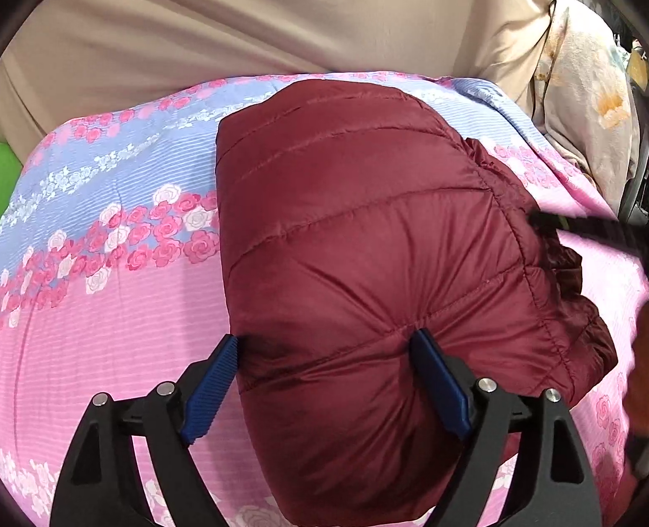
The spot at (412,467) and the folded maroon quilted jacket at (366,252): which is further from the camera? folded maroon quilted jacket at (366,252)
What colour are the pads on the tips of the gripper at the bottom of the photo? Dark blue
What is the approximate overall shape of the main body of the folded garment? Roughly rectangular, with rounded corners
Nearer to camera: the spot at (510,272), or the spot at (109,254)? spot at (510,272)
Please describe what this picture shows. A folded maroon quilted garment lies on a pink and blue floral cloth, with black gripper jaws with dark blue pads at the bottom of the view and part of another dark gripper at the right.
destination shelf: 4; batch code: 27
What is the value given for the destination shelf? 4
